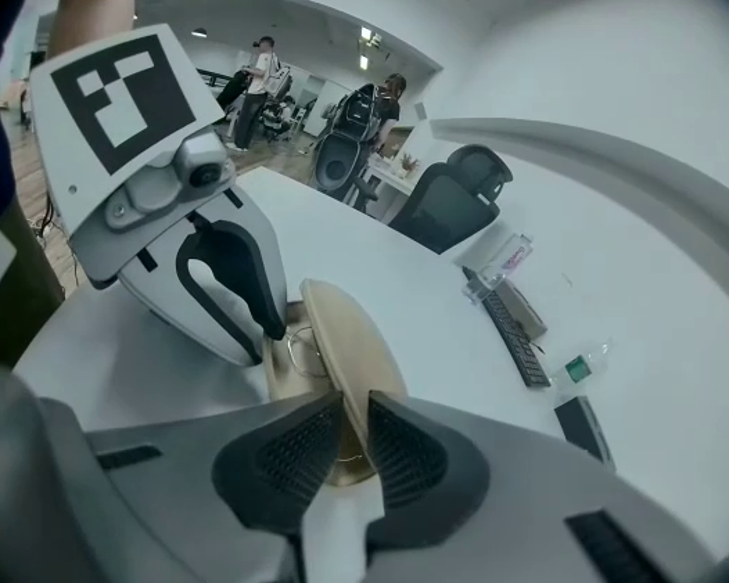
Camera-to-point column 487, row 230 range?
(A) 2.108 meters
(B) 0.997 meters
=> B
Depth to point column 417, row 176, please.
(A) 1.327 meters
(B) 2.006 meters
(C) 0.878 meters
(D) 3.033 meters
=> B
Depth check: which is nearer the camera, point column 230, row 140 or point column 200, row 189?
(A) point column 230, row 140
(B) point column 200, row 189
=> B
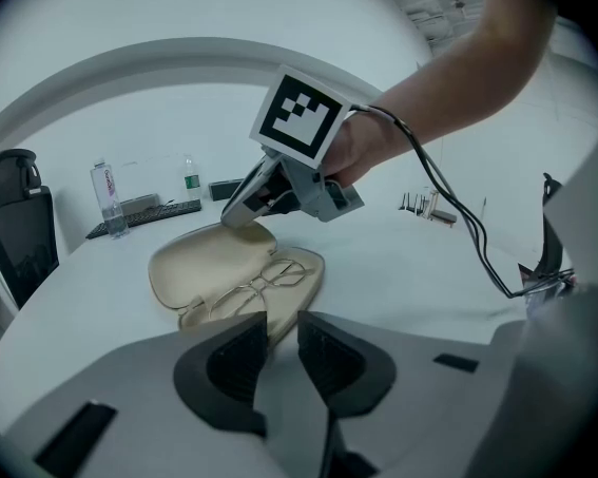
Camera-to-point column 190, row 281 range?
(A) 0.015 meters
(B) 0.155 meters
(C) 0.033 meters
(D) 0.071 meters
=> B
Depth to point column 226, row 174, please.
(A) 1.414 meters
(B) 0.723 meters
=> B
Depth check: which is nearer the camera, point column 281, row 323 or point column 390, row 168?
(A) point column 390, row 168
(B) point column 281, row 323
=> B
